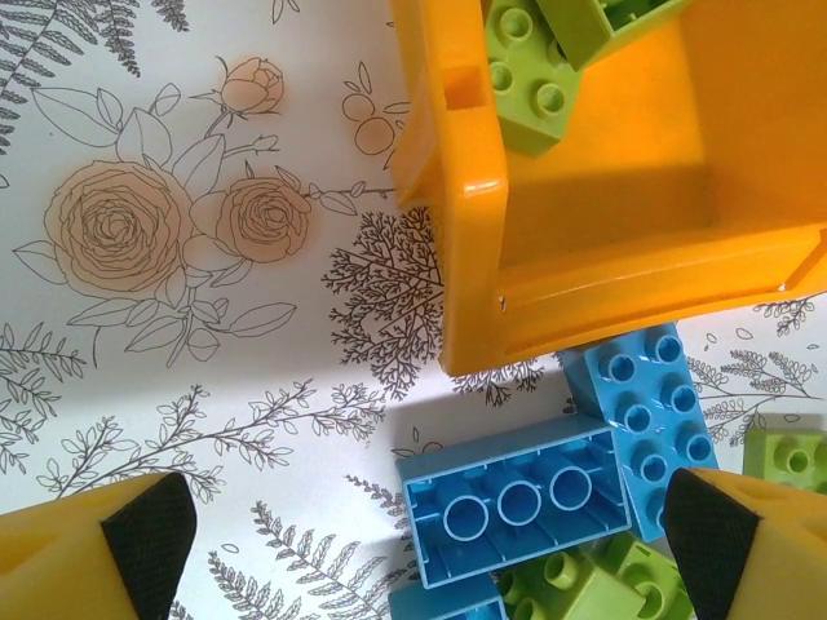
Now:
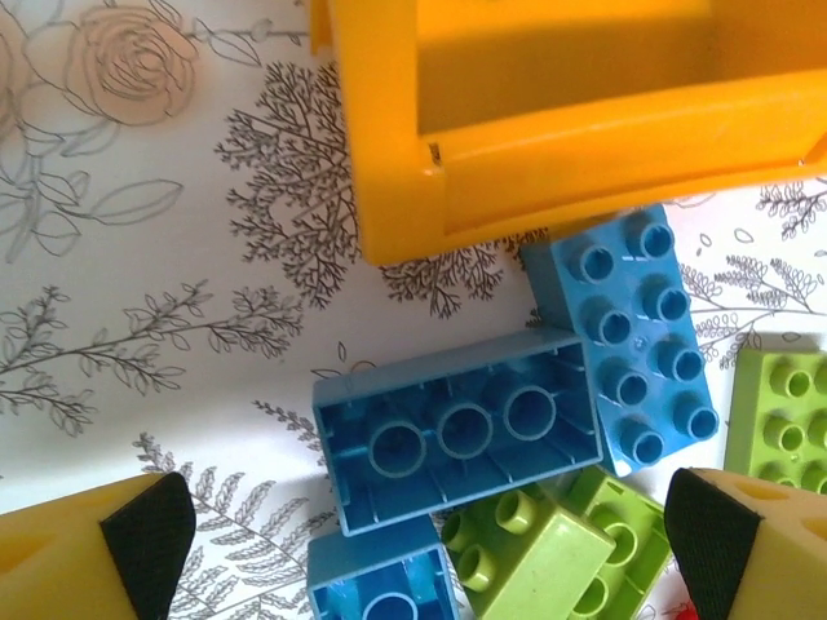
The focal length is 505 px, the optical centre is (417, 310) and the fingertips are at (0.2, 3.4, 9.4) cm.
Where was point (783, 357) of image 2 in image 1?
[784, 437]
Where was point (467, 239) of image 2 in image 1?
[521, 356]
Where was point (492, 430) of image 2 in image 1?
[541, 502]
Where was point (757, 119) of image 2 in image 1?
[742, 262]
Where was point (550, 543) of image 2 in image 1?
[590, 598]
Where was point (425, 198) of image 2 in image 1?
[493, 332]
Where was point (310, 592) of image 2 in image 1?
out of view
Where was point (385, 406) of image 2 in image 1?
[457, 482]
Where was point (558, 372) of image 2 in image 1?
[593, 454]
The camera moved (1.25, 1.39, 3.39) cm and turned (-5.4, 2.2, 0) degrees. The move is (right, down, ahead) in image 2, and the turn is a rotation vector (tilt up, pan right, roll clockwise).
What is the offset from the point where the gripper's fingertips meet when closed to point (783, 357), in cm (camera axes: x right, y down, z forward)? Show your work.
Same point in image 1: (784, 437)
Lens distortion: small
Without the rotation = (784, 437) rotated by (5.4, -2.2, 0) degrees = (749, 385)
Parallax in x = 749 - 783 = -34 px
Pixels from centre = 749 - 417 = 332 px
Depth = (focal length * move right - pixels from centre * move ahead) / parallax = (505 * 1.25 - 332 * 3.39) / (-34) = (631.25 - 1125.48) / (-34) = -494.23 / (-34) = 14.5 cm
Right of the camera = (x - centre x) * depth / focal length = (783 - 417) * 14.5 / 505 = 10.5 cm
Down from the camera = (y - centre y) * depth / focal length = (357 - 310) * 14.5 / 505 = 1.3 cm
From the fingertips = (right, down, depth) - fingertips = (10.5, 1.3, 14.5) - (0.2, 3.4, 9.4) = (10.3, -2.1, 5.1) cm
Would the fingertips close on that exact spot? no
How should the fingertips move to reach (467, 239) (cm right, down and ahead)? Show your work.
Same point in image 1: (521, 356)
Lens distortion: small
Without the rotation = (521, 356) rotated by (5.4, -2.2, 0) degrees = (501, 308)
Parallax in y = 308 - 239 = 69 px
Pixels from centre = 308 - 310 = -2 px
Depth = (focal length * move down - pixels from centre * move ahead) / parallax = (505 * 1.39 - (-2) * 3.39) / 69 = (701.95 - (-6.78)) / 69 = 708.73 / 69 = 10.3 cm
Right of the camera = (x - centre x) * depth / focal length = (467 - 417) * 10.3 / 505 = 1.0 cm
Down from the camera = (y - centre y) * depth / focal length = (239 - 310) * 10.3 / 505 = -1.4 cm
From the fingertips = (right, down, depth) - fingertips = (1.0, -1.4, 10.3) - (0.2, 3.4, 9.4) = (0.8, -4.8, 0.9) cm
Would the fingertips close on that exact spot? no
